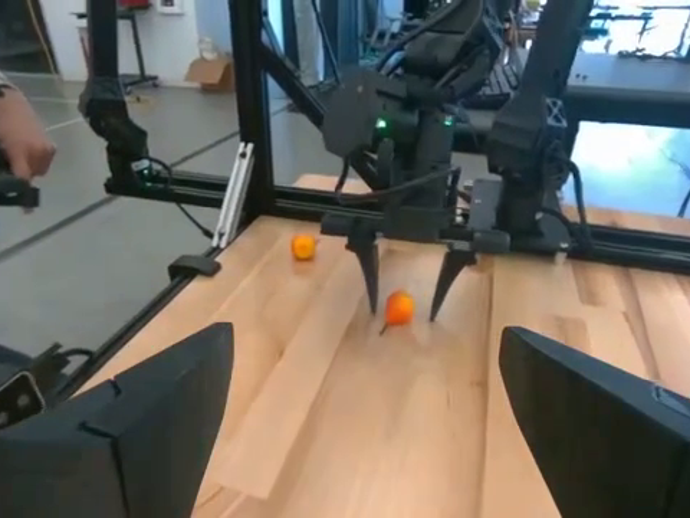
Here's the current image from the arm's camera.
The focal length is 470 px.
Prompt: Say which is more distant from the camera: the spot at pixel x=71, y=202 or the spot at pixel x=463, y=312. Tell me briefly.
Response: The spot at pixel x=71, y=202 sits farther back.

Prompt: Can you tell how far the spot at pixel x=184, y=22 is from the camera? No need to be exact. Tell me briefly.
Response: I'd estimate 497 centimetres.

Prompt: The spot at pixel x=291, y=367 — depth? No need to be exact. Tell me briefly.
Response: It's 42 centimetres away.

Prompt: The spot at pixel x=538, y=55 is how far from the camera? No need to be exact. Tell me briefly.
Response: It's roughly 51 centimetres from the lens.

Prompt: Measure the spot at pixel x=538, y=55 to the spot at pixel x=268, y=213, straight line. No need to be exact. Tell me briefly.
Response: Roughly 40 centimetres in a straight line.

